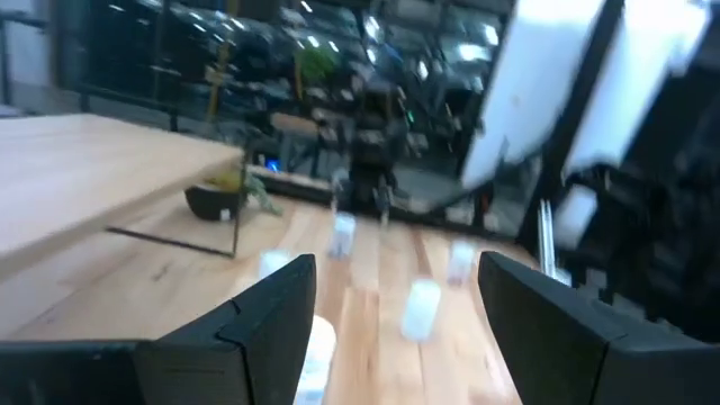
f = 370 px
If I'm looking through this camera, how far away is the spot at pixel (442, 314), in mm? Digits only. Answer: 478
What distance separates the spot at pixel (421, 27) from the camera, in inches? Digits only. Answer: 130.5
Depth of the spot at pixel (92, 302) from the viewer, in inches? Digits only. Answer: 13.9
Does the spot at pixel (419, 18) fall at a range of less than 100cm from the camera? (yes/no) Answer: no
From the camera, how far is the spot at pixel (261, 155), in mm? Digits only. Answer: 3040
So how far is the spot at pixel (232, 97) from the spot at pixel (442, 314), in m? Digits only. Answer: 4.164
